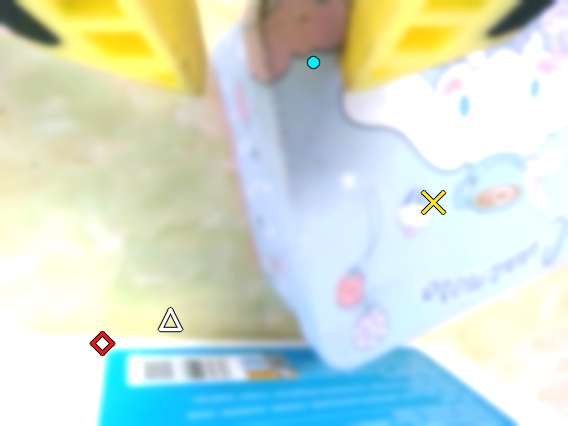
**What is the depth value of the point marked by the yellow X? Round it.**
Somewhere near 12 cm.

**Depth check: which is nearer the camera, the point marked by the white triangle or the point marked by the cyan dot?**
Going with the point marked by the cyan dot.

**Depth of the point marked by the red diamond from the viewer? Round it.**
Roughly 15 cm.

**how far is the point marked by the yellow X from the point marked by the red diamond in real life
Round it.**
Straight line: 15 cm.

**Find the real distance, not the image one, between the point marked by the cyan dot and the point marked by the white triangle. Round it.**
About 14 cm.

